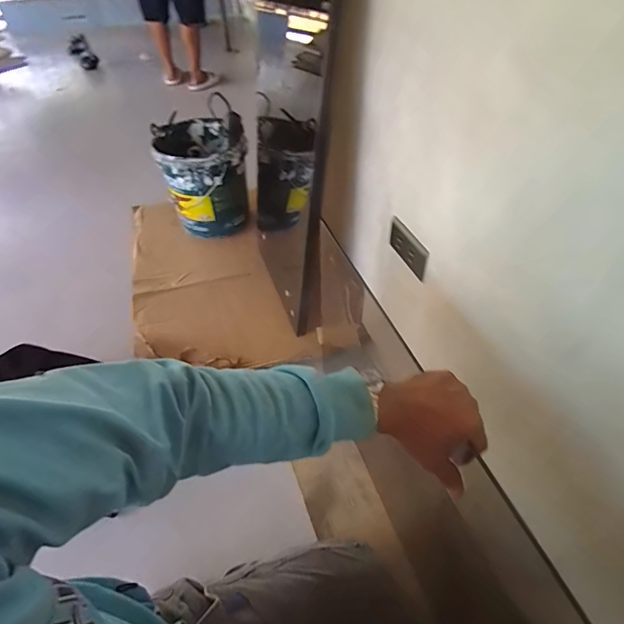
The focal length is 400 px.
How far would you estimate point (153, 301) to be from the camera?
50.17 inches

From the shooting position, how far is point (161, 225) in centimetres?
156.8

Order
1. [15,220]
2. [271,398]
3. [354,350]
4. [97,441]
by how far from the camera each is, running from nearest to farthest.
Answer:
[97,441]
[271,398]
[354,350]
[15,220]

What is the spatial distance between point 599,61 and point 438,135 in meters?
0.254

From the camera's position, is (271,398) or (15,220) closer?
(271,398)

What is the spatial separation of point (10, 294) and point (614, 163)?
1.804m

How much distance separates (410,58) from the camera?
1.911 ft

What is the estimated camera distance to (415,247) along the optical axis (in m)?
0.725

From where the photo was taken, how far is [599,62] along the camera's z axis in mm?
340

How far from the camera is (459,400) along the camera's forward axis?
0.441 m

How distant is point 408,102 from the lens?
61.8 cm

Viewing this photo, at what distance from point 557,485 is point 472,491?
0.310 meters

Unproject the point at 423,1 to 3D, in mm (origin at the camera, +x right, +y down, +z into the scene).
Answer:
(143, -400, 520)

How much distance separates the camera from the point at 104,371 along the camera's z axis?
335mm

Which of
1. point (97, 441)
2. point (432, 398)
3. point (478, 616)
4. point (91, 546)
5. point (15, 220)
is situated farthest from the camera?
point (15, 220)

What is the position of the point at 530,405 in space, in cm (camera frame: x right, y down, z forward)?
(30.0, 12.8, 55.6)

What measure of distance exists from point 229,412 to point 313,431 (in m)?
0.090

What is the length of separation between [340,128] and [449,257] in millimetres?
338

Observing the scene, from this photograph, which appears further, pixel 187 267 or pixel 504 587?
pixel 187 267

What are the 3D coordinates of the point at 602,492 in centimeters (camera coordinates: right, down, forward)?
(33.1, 20.5, 46.0)

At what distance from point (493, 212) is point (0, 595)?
1.840ft

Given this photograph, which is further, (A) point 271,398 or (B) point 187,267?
(B) point 187,267

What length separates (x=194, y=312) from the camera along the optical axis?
1197 mm
